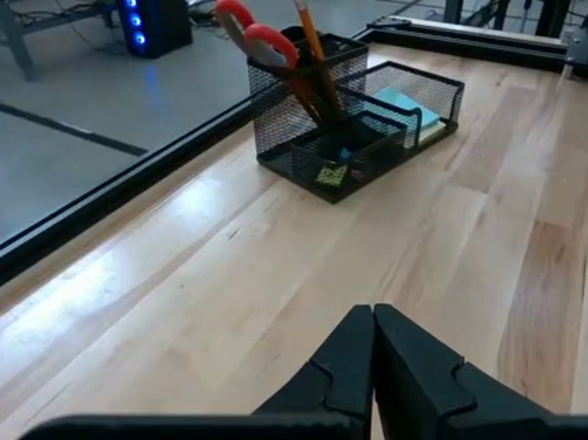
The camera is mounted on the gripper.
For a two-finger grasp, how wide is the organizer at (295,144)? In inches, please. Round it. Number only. 7
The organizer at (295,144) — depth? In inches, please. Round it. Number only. 16
